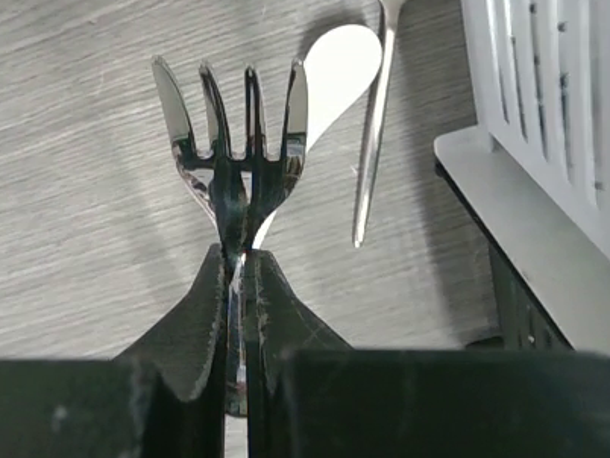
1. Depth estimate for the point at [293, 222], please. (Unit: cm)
24.6
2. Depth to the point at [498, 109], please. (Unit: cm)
20.4
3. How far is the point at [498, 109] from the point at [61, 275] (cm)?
18.4
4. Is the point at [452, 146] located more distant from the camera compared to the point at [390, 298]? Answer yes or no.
No
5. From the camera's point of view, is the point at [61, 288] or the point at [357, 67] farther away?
point at [61, 288]
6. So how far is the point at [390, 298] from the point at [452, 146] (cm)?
7.7
